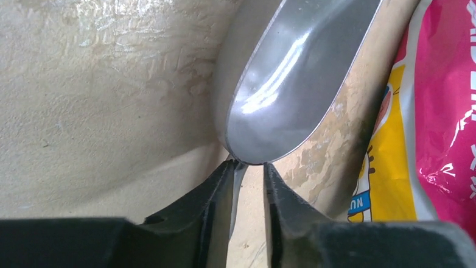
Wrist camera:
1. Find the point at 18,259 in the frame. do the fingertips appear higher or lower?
higher
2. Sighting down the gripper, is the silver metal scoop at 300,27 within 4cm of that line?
no
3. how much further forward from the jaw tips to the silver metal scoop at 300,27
about 7.5cm
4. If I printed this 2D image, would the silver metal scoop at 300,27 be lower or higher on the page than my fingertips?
higher
